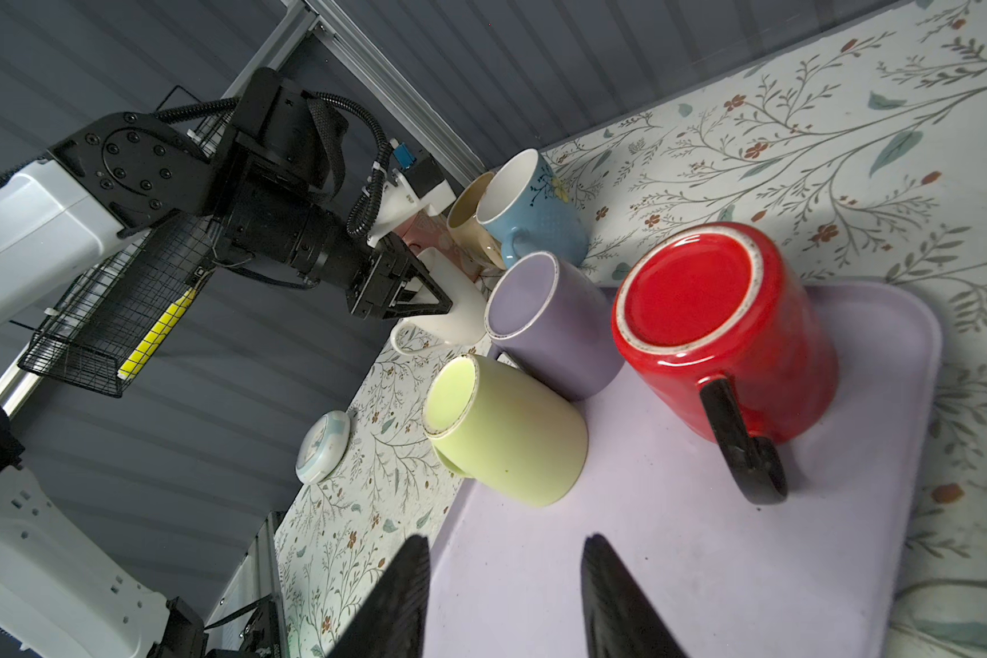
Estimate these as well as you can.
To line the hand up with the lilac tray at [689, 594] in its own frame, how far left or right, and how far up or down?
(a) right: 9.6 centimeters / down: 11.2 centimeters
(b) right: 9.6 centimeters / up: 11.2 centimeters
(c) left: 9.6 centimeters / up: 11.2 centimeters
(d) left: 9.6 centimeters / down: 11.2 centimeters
(a)
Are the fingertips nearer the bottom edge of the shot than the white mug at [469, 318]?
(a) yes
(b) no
(a)
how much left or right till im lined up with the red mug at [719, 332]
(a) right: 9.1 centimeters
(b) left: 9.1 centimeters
(a)
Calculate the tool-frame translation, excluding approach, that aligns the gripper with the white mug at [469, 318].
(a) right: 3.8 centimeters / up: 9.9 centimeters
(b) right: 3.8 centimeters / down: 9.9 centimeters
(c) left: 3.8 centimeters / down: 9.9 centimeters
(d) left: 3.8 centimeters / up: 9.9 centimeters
(c)
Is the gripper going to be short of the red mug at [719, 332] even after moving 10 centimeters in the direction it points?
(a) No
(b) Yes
(a)
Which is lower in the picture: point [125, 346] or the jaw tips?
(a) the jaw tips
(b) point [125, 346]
(a)
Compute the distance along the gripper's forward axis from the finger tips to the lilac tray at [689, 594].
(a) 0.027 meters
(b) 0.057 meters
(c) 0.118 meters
(b)
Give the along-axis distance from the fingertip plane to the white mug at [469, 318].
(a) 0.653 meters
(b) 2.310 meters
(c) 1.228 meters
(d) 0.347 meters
(d)
